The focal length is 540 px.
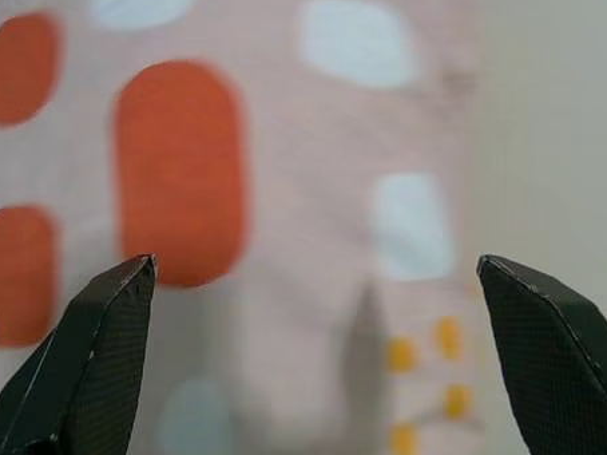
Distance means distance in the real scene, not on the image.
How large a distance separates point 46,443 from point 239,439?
4.06 inches

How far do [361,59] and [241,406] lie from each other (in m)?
0.12

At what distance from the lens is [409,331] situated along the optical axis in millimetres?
179

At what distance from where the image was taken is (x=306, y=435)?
163 millimetres

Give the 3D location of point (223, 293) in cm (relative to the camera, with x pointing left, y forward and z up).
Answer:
(2.4, 16.3, -2.0)

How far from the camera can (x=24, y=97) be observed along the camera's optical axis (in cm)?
18.6

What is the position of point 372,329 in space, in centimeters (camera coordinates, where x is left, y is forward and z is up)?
(-2.2, 17.2, -3.2)

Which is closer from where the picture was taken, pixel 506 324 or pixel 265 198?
pixel 506 324

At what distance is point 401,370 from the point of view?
0.18 metres

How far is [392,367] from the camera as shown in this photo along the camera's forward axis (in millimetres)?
174

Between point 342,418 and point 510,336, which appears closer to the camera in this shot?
point 510,336

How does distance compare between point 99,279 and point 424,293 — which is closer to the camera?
point 99,279

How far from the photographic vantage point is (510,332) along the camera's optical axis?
0.10 meters

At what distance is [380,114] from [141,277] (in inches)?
4.40

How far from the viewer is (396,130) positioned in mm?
187

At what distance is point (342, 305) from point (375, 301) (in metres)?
0.01

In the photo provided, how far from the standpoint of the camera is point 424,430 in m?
0.18

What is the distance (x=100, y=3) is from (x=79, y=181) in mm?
66

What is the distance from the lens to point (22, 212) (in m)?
0.18

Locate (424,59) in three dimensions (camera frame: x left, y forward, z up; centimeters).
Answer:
(-4.6, 20.4, 6.4)

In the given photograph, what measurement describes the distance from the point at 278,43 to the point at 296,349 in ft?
0.33
